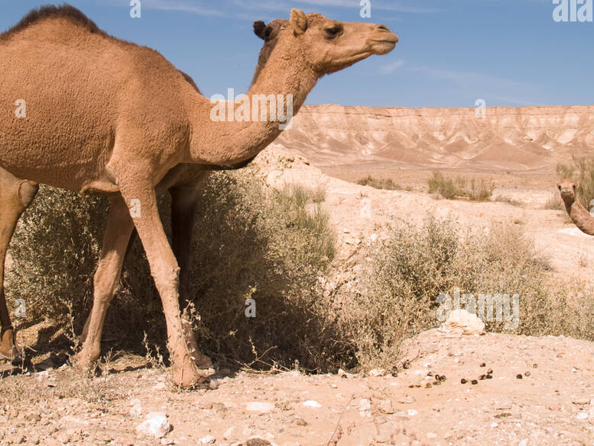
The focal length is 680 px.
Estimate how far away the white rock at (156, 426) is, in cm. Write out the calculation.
Edges: (136, 428), (172, 428)
Physical size ≈ 22.4 cm
Size in the image = 172 - 136 = 36 px
Depth = focal length * physical size / size in the image = 680 * 22.4 / 36 = 423.1 cm
